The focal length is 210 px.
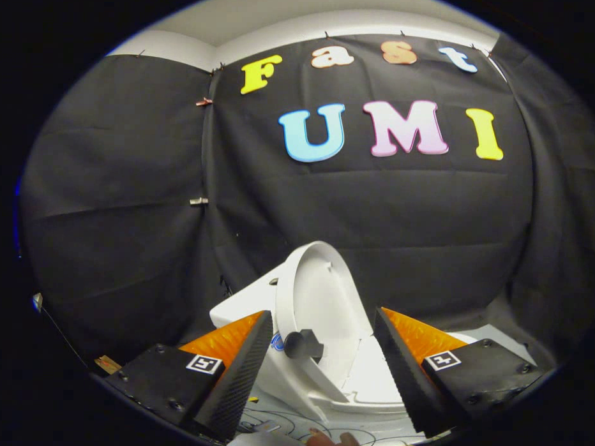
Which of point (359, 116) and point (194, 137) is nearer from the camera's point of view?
point (359, 116)

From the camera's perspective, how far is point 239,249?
3.468ft

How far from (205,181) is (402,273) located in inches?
44.49

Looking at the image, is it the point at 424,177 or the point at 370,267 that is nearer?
the point at 424,177

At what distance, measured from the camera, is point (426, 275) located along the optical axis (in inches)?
30.08

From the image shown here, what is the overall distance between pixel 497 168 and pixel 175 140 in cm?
163.8

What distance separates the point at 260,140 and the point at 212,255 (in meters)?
0.733

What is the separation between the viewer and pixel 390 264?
810 millimetres

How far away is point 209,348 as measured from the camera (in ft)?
0.302

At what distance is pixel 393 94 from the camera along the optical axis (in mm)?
748

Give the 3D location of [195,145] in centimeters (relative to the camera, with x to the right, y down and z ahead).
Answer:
(-61.5, -52.5, 105.7)

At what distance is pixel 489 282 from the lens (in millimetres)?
661

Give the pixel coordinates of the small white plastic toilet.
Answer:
(248,304)

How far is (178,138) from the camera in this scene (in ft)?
3.136

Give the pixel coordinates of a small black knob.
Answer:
(302, 345)

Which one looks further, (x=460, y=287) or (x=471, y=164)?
(x=460, y=287)

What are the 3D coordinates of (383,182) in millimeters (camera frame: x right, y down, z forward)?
(341, -190, 779)

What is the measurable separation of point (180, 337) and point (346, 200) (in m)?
1.195

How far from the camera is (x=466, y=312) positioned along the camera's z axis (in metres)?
0.722
